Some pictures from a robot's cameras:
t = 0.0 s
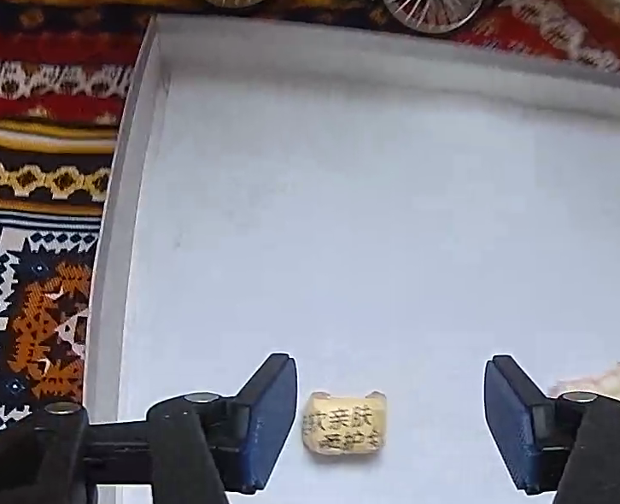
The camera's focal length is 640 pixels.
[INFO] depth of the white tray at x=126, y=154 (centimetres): 24.0
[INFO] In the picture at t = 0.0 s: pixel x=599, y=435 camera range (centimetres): 8.5
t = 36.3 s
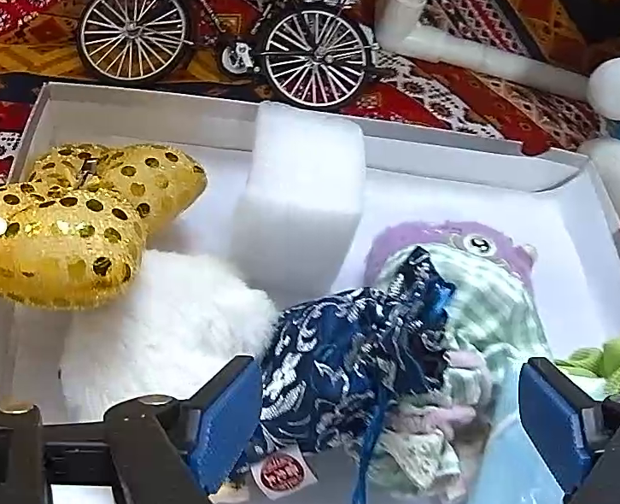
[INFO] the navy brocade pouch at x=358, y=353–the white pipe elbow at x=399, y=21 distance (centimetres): 27.1
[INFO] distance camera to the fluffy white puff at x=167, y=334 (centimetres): 21.2
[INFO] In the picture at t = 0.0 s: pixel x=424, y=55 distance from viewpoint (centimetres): 28.6
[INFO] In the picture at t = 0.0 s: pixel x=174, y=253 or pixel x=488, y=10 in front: pixel x=174, y=253
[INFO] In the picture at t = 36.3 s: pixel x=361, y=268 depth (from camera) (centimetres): 29.9
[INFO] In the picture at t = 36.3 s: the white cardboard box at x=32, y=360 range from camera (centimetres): 23.4
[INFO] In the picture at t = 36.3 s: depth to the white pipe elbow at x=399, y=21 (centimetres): 39.5
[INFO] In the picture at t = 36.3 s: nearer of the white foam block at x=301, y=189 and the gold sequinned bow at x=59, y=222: gold sequinned bow
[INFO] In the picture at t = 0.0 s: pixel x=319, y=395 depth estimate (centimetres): 23.0
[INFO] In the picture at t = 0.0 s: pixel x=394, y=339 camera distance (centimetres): 25.3
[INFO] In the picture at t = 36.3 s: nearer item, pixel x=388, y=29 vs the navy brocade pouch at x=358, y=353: navy brocade pouch at x=358, y=353
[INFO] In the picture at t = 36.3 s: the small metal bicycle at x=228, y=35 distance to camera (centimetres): 35.8
